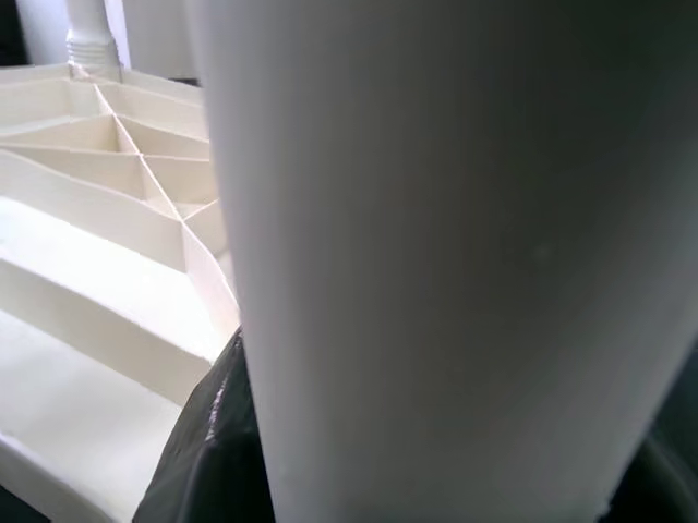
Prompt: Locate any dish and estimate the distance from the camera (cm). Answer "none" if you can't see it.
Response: none

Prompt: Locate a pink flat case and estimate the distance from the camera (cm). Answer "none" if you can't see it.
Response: none

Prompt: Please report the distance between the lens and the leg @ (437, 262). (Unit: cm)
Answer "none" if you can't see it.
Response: ~4.7 cm.

